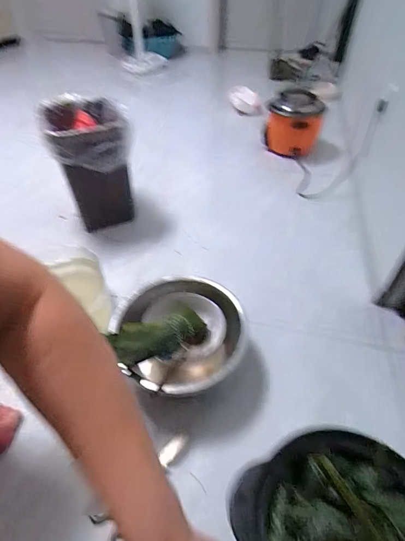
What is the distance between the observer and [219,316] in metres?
0.718

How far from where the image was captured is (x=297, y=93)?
1.500m

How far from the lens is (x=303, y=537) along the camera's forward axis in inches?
15.98

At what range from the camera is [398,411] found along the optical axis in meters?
0.696

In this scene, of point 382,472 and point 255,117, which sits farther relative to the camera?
point 255,117

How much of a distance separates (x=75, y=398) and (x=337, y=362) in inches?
27.67

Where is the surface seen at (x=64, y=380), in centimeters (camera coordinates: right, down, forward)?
(-9.9, 7.9, 23.0)

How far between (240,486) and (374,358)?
1.613ft

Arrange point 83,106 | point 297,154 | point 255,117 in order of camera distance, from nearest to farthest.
1. point 83,106
2. point 297,154
3. point 255,117

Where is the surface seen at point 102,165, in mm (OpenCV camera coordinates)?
(-276, -290, 883)

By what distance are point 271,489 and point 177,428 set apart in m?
0.198

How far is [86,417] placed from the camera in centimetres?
22.1

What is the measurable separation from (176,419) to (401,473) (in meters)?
0.358

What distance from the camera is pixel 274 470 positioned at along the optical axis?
46.6cm

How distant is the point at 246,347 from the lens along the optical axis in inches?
26.09

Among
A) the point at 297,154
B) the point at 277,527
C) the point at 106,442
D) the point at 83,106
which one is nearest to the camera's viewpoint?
the point at 106,442

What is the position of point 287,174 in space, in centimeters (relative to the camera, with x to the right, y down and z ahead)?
(40.0, -45.1, 150.9)

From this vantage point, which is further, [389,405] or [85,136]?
[85,136]

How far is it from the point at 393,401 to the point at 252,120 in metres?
1.642

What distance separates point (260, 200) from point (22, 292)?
66.86 inches

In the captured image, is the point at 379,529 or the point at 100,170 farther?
the point at 100,170

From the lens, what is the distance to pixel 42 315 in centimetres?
23.9

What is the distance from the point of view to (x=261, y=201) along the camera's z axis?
1798mm
